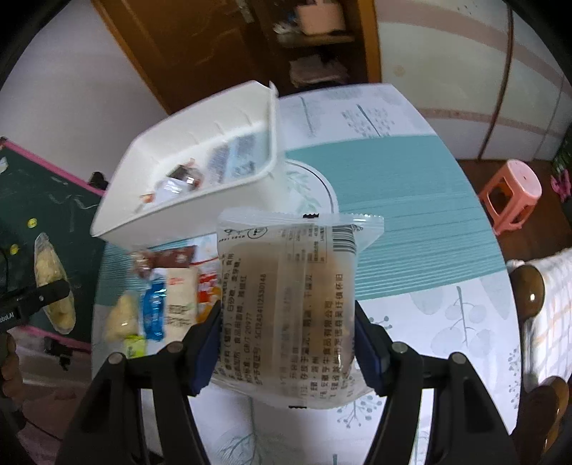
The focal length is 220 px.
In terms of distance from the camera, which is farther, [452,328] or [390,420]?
[452,328]

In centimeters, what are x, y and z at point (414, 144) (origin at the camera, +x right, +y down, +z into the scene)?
(18.8, -15.1, 25.8)

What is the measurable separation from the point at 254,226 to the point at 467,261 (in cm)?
22.2

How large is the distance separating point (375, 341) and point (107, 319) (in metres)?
0.353

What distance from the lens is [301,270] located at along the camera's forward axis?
0.100 metres

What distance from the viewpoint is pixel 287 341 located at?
9.0 cm

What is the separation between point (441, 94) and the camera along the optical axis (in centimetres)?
59.9

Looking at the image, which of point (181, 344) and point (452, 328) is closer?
point (181, 344)

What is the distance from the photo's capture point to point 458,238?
7.48 inches

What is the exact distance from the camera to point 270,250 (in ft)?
0.354

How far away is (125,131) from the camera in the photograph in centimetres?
85.9

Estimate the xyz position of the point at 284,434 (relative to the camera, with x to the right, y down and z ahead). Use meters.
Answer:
(-0.002, 0.184, 0.156)

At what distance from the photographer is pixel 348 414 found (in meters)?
0.152

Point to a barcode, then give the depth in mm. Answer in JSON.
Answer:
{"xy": [344, 239], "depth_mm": 104}

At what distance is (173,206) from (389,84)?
482mm

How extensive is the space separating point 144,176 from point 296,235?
1.371 feet

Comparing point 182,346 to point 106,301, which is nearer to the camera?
point 182,346

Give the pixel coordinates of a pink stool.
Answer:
[509, 193]

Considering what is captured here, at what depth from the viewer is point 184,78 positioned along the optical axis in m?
1.011
